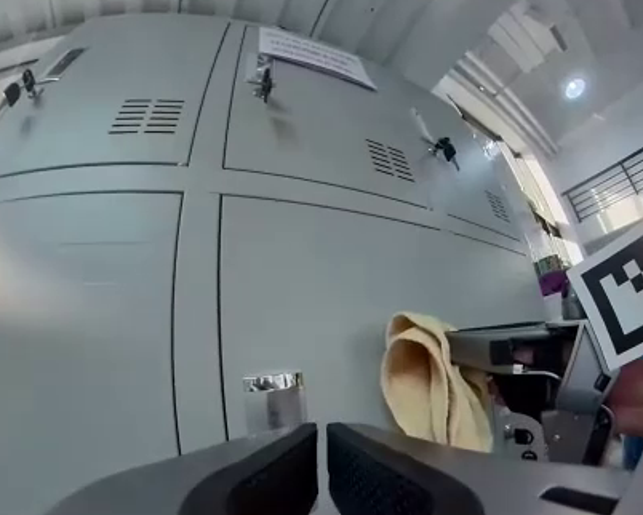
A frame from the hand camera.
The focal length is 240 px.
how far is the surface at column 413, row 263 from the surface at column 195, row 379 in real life Somewhere around 22.7 cm.
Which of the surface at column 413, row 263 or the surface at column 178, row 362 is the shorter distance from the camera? The surface at column 178, row 362 is in front.
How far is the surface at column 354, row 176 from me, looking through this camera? 27.0 cm.
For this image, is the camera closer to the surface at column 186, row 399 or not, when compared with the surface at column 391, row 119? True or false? True
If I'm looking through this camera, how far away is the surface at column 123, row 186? Looks like 16.2 cm.
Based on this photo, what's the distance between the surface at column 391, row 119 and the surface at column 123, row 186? About 38.6 cm, straight-line.
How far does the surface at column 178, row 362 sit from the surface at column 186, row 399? Approximately 2.4 cm.
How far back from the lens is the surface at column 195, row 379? About 12.7 cm from the camera.
